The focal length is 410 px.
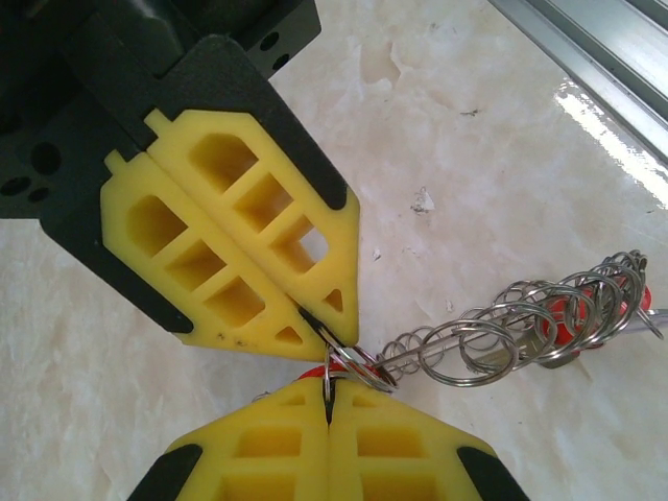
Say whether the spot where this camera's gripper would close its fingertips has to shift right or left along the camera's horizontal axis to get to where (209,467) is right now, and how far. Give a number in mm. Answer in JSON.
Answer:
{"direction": "left", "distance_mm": 18}

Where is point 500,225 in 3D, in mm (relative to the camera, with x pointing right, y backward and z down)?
(94, -222, -15)

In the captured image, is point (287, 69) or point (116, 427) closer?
point (287, 69)

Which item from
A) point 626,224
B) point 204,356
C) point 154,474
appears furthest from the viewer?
point 204,356

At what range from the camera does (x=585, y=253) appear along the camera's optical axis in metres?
0.20

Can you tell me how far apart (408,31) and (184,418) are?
323 millimetres

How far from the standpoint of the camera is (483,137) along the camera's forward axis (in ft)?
0.78

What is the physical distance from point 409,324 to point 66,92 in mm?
200

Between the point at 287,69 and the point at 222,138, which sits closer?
the point at 222,138

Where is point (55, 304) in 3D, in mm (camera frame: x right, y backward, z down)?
(-291, -436, 54)

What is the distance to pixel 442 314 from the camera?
0.23m

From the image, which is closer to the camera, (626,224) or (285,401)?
(285,401)

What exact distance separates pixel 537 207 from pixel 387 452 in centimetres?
18.2

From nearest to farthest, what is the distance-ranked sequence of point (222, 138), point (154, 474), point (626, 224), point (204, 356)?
point (154, 474), point (222, 138), point (626, 224), point (204, 356)

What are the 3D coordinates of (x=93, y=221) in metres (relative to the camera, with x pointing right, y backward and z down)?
(-0.047, -0.082, -0.006)

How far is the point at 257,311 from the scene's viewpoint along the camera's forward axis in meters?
0.10

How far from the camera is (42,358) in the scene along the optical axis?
43.0 cm

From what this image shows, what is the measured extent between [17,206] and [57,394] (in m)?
0.39

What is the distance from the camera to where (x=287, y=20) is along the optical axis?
111 mm

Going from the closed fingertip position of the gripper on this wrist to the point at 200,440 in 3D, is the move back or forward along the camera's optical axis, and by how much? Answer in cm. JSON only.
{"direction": "back", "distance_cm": 2.8}

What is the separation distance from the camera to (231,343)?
94 millimetres

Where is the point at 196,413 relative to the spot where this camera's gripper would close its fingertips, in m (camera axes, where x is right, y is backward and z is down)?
(-0.099, -0.213, 0.086)

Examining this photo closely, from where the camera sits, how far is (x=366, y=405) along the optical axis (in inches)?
3.16

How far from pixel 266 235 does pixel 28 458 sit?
0.48 metres

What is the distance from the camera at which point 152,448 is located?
1.058 ft

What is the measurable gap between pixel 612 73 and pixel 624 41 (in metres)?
0.02

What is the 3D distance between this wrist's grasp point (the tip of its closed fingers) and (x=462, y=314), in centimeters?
14.7
